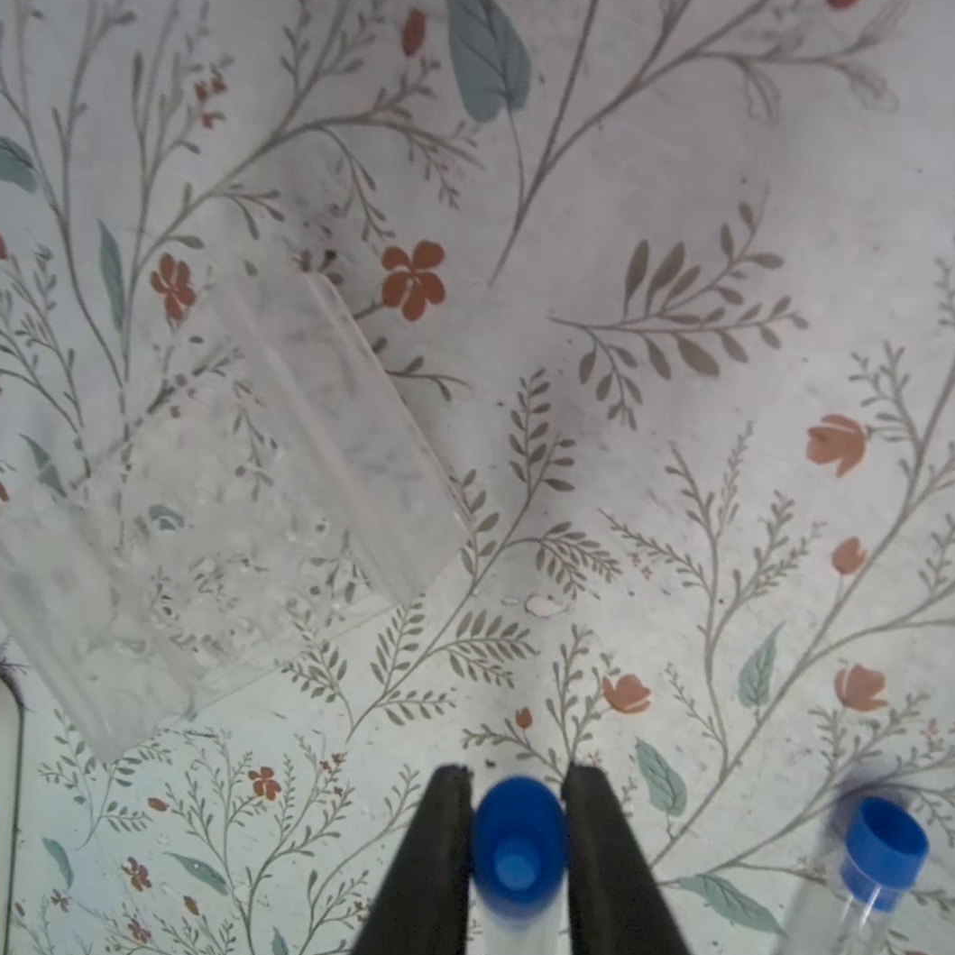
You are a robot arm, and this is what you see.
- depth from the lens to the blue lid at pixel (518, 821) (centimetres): 7.8
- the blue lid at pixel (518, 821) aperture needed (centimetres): 1.2
